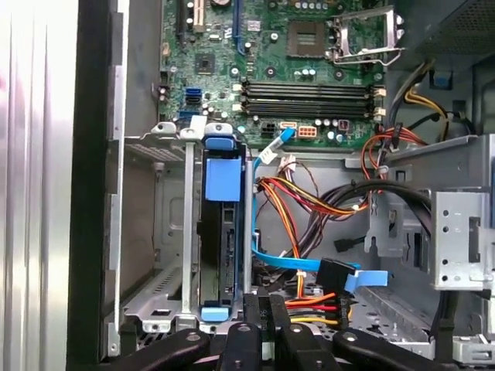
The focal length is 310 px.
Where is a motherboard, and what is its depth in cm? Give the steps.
Location: (248, 65)
Edges: (161, 74), (384, 74)
Apparent size = 384 − 161 = 223 px
True size ≈ 24.5 cm
Depth = focal length × true size ÷ apparent size = 310 × 24.5 ÷ 223 = 34.1 cm
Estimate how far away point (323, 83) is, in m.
0.338
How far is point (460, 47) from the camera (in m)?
0.298
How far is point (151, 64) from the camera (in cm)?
31.3
